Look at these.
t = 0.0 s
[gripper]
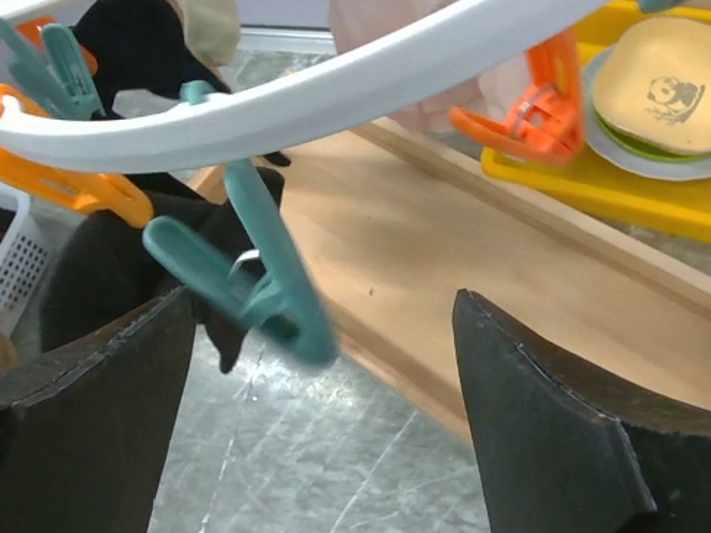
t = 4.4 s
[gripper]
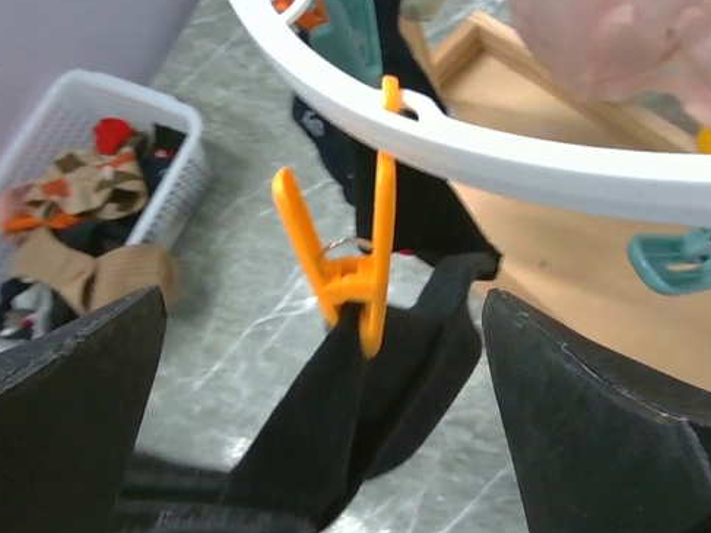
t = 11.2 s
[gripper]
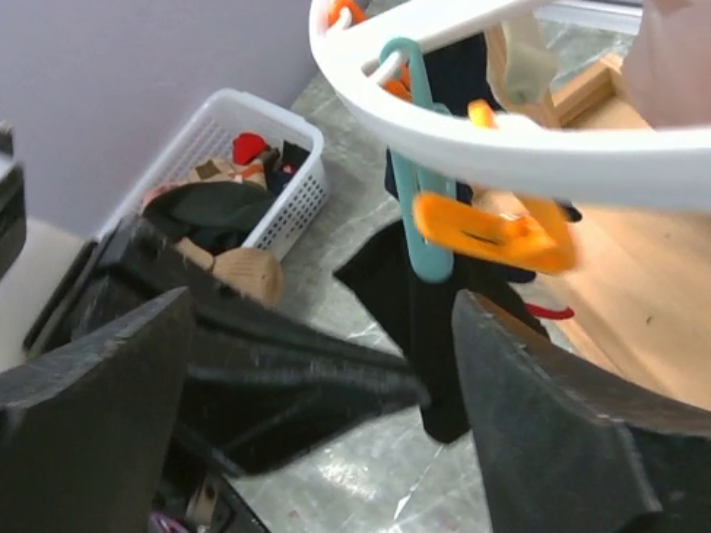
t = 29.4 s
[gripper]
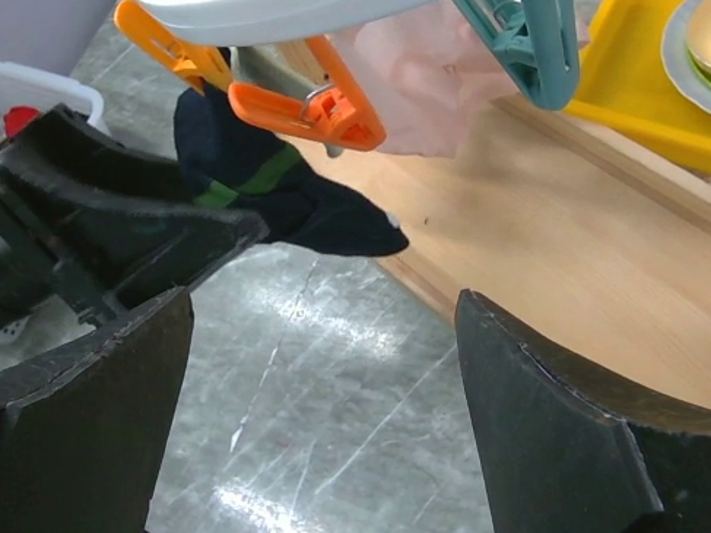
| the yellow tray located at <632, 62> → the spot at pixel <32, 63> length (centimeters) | 81.0 |
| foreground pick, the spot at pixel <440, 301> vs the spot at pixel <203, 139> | spot at pixel <203, 139> |
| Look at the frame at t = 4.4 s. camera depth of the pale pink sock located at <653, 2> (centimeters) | 39.7 |
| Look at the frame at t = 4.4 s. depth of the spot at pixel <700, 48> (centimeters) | 40.6 |
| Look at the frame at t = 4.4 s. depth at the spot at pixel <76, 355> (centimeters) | 10.2 |
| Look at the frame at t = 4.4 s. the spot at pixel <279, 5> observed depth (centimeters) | 17.5 |
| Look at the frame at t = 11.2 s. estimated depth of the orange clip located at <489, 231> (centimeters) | 17.2 |
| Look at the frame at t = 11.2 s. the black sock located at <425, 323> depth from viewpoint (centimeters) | 20.7 |
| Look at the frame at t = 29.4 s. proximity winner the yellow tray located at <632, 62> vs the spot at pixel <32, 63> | yellow tray located at <632, 62> |
